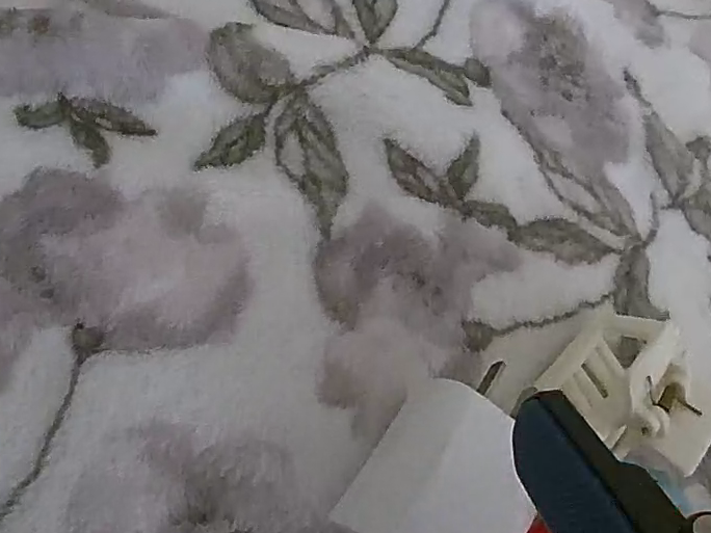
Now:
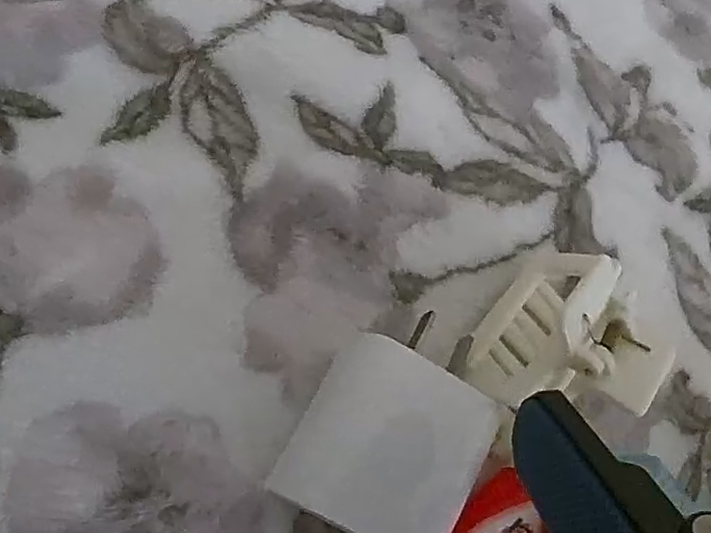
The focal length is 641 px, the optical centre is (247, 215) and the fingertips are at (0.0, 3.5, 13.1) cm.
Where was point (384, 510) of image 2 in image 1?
out of view
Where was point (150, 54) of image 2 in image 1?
[251, 84]
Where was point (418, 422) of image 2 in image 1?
[478, 464]
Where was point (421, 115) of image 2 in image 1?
[501, 169]
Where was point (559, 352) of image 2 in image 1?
[622, 411]
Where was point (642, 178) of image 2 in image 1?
[697, 246]
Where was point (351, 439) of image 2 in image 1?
[414, 477]
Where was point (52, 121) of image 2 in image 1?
[147, 139]
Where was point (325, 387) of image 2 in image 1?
[395, 425]
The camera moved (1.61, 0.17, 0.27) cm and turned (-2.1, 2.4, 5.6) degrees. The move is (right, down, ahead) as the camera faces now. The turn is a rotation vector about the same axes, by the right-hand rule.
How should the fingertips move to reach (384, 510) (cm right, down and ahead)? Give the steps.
Same point in image 1: out of view, so can't triangulate
Depth by eye: about 12.4 cm
Right of the camera: about 2.9 cm
Down from the camera: about 6.3 cm
Offset = (right, down, depth) - fingertips = (2.9, 6.3, 12.4) - (0.0, 3.5, 13.1) = (2.9, 2.8, -0.7) cm
Between the fingers? no
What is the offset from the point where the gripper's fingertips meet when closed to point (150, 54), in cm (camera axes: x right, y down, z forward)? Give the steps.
Same point in image 1: (251, 84)
Lens distortion: small
Without the rotation = (251, 84) rotated by (2.1, -2.4, -5.6) degrees = (210, 61)
Parallax in x = 210 - 150 = 60 px
Pixels from centre = 210 - 247 = -37 px
Depth = (focal length * move right - pixels from centre * move ahead) / parallax = (641 * 1.61 - (-37) * 0.27) / 60 = (1032.01 - (-9.99)) / 60 = 1042 / 60 = 17.4 cm
Right of the camera: about -2.7 cm
Down from the camera: about -4.5 cm
Offset = (right, down, depth) - fingertips = (-2.7, -4.5, 17.4) - (0.0, 3.5, 13.1) = (-2.7, -8.0, 4.3) cm
Between the fingers? no
